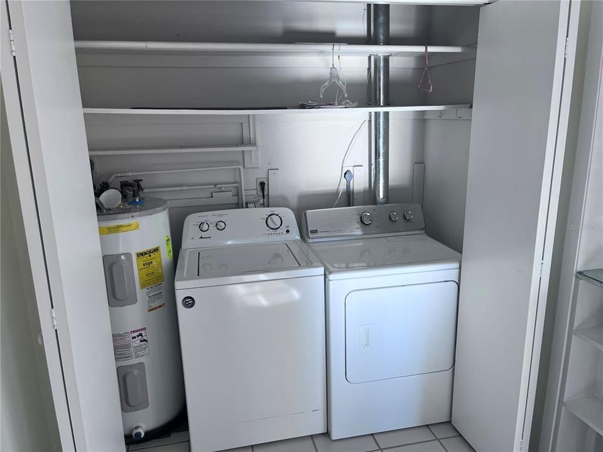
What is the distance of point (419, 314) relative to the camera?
2.08 metres

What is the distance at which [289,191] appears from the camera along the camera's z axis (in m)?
2.65

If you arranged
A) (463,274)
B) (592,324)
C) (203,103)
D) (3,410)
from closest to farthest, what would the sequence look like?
(3,410) < (592,324) < (463,274) < (203,103)

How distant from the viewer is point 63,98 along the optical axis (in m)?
1.40

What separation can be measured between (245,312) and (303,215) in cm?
74

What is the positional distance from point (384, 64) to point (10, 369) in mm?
2162

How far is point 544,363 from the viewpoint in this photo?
6.08 feet

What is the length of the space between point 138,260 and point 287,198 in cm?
98

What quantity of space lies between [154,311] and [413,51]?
171cm

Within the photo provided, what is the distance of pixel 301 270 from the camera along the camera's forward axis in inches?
76.9

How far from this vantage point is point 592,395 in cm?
177

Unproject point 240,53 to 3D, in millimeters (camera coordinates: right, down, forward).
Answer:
(-301, -860, 2219)

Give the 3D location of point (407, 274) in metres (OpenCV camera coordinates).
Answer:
(0.48, 0.22, 2.02)

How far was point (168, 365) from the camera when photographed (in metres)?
2.20

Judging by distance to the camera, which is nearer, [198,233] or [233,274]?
[233,274]

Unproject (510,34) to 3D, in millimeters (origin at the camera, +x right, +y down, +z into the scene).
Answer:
(753, -687, 1604)

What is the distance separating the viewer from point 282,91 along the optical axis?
2510 millimetres

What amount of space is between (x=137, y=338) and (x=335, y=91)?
5.56 ft

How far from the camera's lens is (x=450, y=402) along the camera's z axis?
222 centimetres

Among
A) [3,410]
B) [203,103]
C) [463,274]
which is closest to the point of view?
[3,410]

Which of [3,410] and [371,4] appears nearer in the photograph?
[3,410]

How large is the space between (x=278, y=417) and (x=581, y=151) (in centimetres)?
169

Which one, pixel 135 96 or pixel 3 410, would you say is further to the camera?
pixel 135 96
